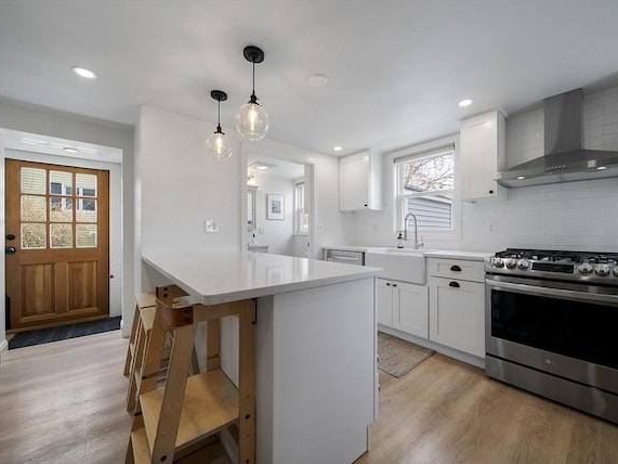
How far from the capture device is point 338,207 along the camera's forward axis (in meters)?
4.13

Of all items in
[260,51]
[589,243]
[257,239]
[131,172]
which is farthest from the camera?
[257,239]

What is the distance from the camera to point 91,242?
369 cm

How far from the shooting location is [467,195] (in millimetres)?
2690

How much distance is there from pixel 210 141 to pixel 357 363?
189 cm

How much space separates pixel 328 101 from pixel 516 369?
2.59 m

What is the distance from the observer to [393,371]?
2.27 metres

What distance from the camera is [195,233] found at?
279cm

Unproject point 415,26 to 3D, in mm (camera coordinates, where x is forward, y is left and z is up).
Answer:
(1503, -592, 1137)

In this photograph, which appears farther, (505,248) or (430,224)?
(430,224)

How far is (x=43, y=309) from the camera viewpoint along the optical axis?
11.2 ft

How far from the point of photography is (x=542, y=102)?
2.30 meters

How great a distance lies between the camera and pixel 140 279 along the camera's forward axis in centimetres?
256

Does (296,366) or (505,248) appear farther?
(505,248)

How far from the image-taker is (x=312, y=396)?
1.17 metres

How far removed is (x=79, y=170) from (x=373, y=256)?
151 inches

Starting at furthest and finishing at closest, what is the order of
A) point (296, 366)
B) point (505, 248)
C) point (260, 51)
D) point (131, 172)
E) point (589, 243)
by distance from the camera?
point (131, 172), point (505, 248), point (589, 243), point (260, 51), point (296, 366)

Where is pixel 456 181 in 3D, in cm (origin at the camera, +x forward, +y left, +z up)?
(308, -169, 58)

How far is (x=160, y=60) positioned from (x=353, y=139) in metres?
2.15

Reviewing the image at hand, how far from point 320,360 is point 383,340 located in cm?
195

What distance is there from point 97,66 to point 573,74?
11.0 feet

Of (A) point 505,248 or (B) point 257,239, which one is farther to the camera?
(B) point 257,239

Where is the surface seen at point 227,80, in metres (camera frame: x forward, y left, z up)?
(2.08, 0.60, 1.13)
